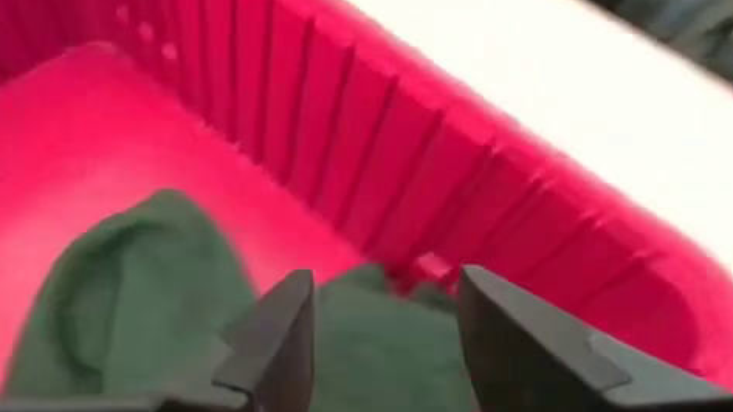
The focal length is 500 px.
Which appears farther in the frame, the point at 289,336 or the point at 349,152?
the point at 349,152

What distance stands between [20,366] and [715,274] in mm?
399

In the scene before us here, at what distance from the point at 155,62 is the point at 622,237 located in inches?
15.51

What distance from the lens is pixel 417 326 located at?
1.198ft

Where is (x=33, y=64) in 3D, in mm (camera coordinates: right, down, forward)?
(-308, -131, 443)

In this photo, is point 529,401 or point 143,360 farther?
point 143,360

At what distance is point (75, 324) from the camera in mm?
341

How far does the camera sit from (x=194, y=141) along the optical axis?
440 mm

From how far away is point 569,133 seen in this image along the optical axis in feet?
1.867

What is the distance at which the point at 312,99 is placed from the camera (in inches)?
12.66

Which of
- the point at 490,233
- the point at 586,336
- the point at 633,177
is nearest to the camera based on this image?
the point at 586,336

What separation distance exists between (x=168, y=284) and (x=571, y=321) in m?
0.345

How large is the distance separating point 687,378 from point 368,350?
31.3cm

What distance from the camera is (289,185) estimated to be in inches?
16.58

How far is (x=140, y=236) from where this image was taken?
14.87 inches

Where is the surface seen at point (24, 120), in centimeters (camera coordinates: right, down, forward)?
(-30.1, -7.6, 42.0)

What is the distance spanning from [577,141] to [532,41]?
166 mm

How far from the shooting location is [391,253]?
38.1 cm

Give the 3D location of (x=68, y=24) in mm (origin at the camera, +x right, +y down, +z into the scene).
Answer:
(-275, -168, 446)

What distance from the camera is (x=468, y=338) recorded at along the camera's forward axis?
98 millimetres

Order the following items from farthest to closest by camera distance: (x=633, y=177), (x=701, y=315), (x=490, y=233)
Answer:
(x=633, y=177) → (x=490, y=233) → (x=701, y=315)

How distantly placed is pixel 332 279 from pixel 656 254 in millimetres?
235

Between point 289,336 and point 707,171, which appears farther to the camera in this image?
point 707,171
